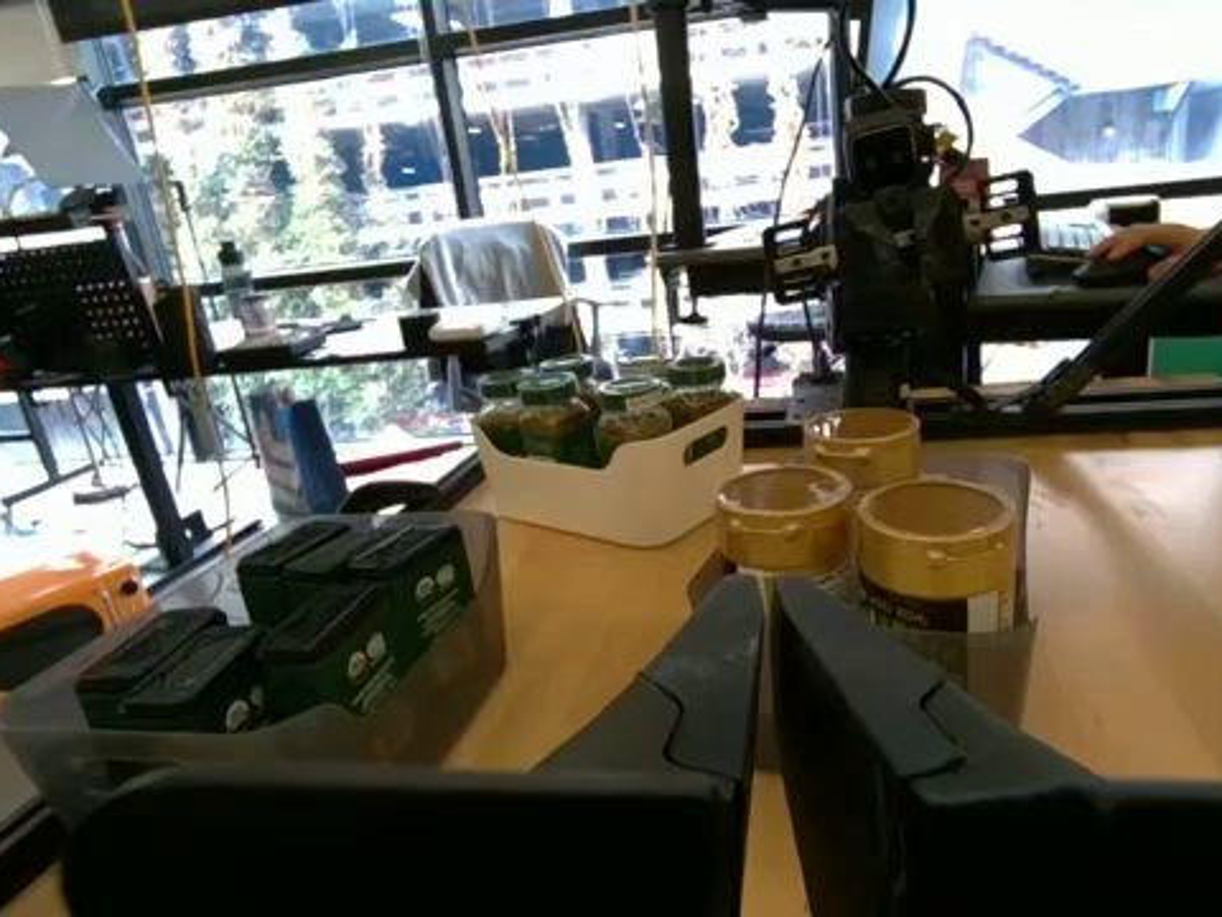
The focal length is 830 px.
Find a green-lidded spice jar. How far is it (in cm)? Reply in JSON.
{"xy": [556, 421], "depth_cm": 59.2}
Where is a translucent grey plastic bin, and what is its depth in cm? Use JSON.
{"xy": [80, 762], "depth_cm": 29.5}
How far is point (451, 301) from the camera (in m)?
2.916
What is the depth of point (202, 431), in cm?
309.3
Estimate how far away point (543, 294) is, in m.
3.051
